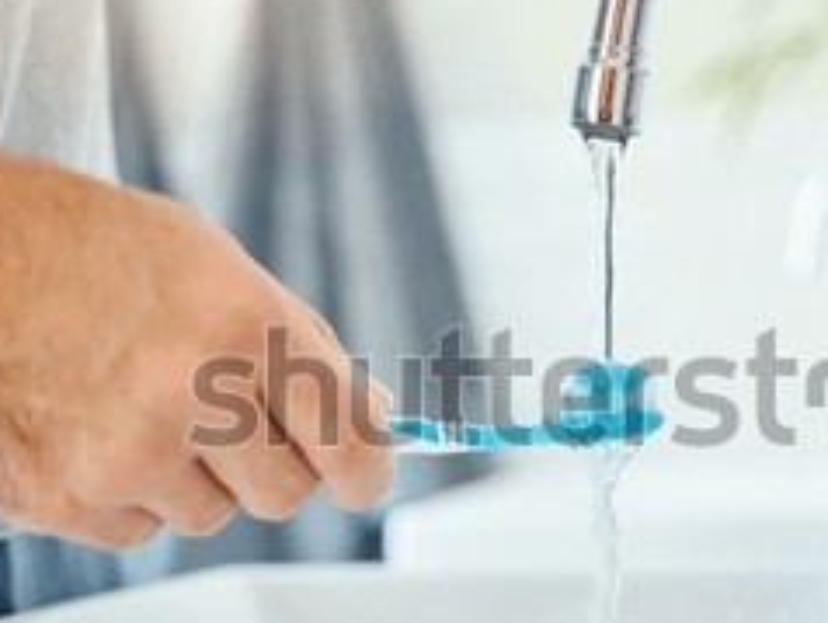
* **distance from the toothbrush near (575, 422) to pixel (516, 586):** 172 mm
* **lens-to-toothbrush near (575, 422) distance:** 761 mm
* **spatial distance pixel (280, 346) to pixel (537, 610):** 199 mm
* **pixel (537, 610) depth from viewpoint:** 917 mm
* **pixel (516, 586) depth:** 921 mm
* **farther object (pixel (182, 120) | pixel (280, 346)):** Pixel (182, 120)
